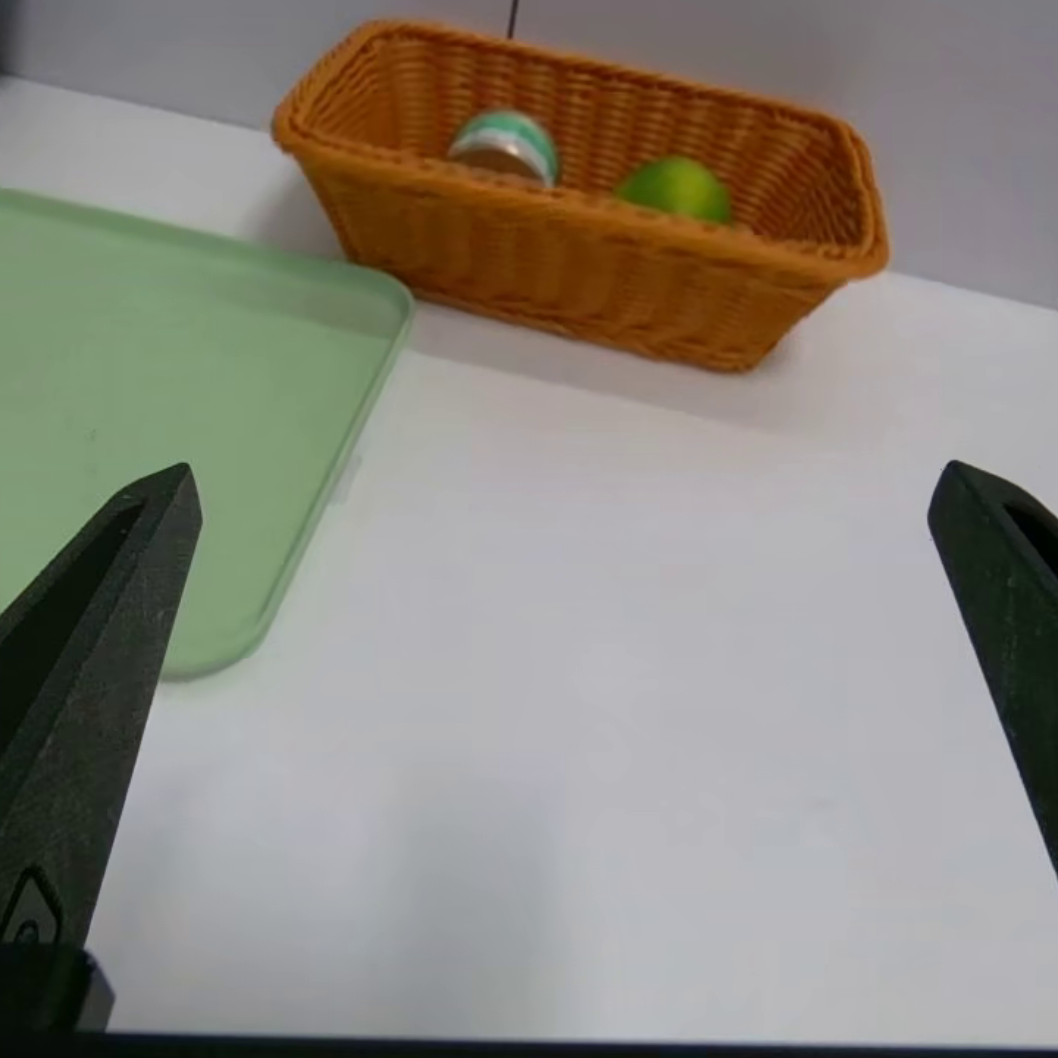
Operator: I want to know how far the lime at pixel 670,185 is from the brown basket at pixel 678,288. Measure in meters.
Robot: 0.070 m
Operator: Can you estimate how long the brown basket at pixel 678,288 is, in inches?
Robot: 11.0 in
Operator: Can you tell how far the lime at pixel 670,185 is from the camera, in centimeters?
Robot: 49.0 cm
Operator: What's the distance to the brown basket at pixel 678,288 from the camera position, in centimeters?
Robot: 45.8 cm
